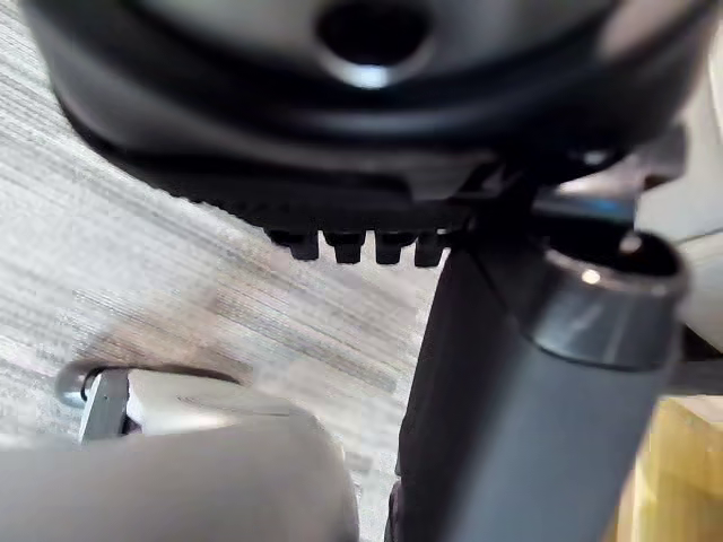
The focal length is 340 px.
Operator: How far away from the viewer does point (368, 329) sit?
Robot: 20.7 inches
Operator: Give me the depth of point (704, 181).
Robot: 21.5 inches
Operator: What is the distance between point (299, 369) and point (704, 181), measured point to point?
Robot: 28.3 inches
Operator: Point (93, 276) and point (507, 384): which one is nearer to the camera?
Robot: point (507, 384)
